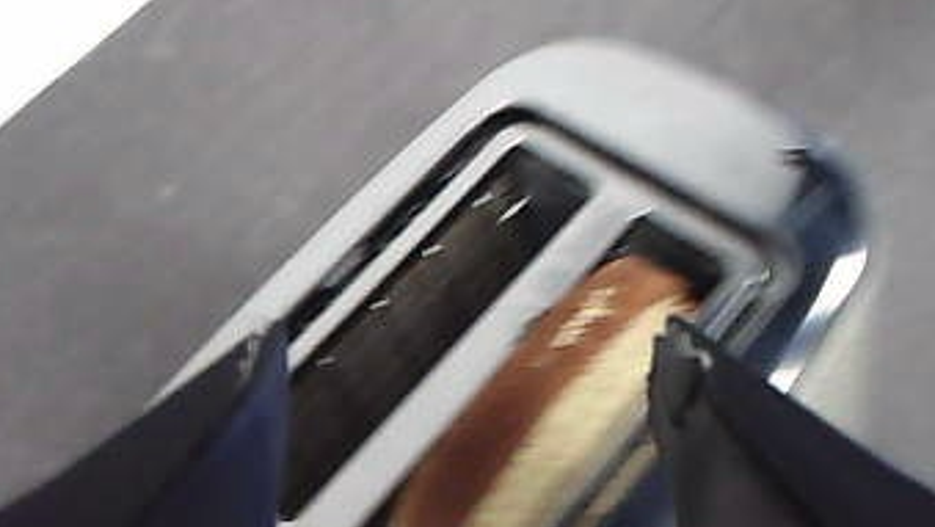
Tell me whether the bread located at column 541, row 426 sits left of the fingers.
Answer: No.
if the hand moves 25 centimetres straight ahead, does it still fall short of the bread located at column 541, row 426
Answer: No.
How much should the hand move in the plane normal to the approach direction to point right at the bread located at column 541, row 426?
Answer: Right 1.7 centimetres, then down 10.9 centimetres.
